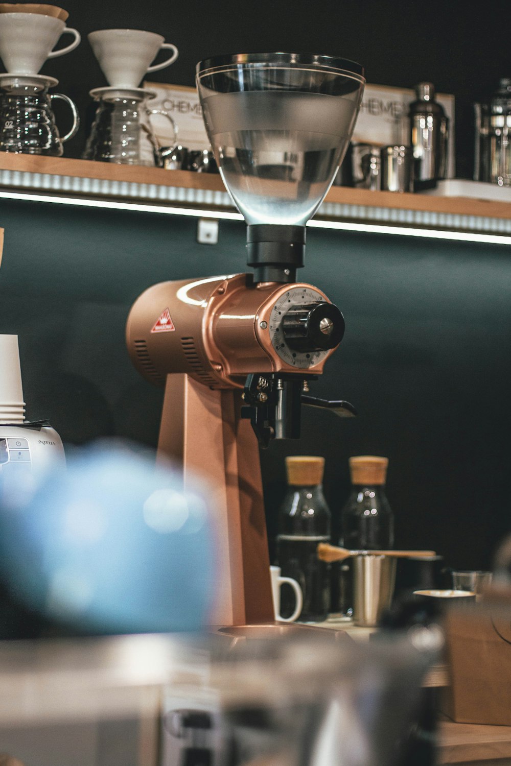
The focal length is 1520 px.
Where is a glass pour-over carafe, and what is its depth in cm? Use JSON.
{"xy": [125, 128], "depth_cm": 225.7}
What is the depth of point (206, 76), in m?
2.08
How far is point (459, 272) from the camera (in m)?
2.72
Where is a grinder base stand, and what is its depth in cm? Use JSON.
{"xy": [231, 485], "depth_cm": 215.1}
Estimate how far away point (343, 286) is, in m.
2.62
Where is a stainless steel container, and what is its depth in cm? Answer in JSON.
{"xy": [428, 135], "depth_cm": 256.1}
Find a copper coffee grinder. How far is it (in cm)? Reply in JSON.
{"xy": [253, 313], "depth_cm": 203.5}
